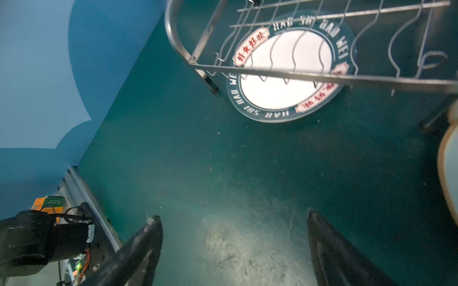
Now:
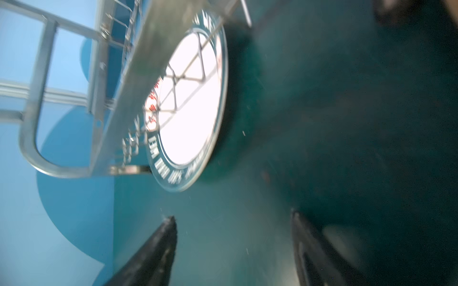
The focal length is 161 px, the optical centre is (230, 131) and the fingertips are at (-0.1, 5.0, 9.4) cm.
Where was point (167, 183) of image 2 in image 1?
[242, 109]
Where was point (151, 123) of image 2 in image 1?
[238, 59]
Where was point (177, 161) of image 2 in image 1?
[254, 102]
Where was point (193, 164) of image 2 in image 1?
[274, 113]
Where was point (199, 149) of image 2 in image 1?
[282, 107]
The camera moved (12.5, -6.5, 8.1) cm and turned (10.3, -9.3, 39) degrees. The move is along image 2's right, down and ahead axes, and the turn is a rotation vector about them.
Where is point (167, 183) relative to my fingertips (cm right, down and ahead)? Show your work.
Same point in image 1: (242, 109)
Lens distortion: small
With the camera's turn undone = (242, 109) rotated by (-10.3, 9.3, -39) degrees = (259, 125)
Parallax in x = 259 - 167 = 92 px
Pixels from centre = 259 - 230 = 29 px
Depth = (focal length * move right - pixels from centre * move ahead) / parallax = (161 * 12.5 - 29 * 8.1) / 92 = (2012.5 - 234.9) / 92 = 1777.6 / 92 = 19.3 cm
Right of the camera: about -7.6 cm
Down from the camera: about 5.9 cm
Offset = (right, down, depth) - fingertips = (-7.6, 5.9, 19.3) - (-0.1, 5.0, 9.4) = (-7.5, 0.9, 9.9) cm
Is that point where the fingertips would close? no
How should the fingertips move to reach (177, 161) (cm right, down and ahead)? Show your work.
Same point in image 1: (254, 102)
Lens distortion: small
With the camera's turn undone = (254, 102) rotated by (-10.3, 9.3, -39) degrees = (264, 112)
Parallax in x = 264 - 177 = 87 px
Pixels from centre = 264 - 230 = 34 px
Depth = (focal length * move right - pixels from centre * move ahead) / parallax = (161 * 12.5 - 34 * 8.1) / 87 = (2012.5 - 275.4) / 87 = 1737.1 / 87 = 20.0 cm
Right of the camera = (x - centre x) * depth / focal length = (177 - 230) * 20.0 / 161 = -6.6 cm
Down from the camera = (y - centre y) * depth / focal length = (161 - 131) * 20.0 / 161 = 3.7 cm
Offset = (right, down, depth) - fingertips = (-6.6, 3.7, 20.0) - (-0.1, 5.0, 9.4) = (-6.5, -1.3, 10.6) cm
Is that point where the fingertips would close? no
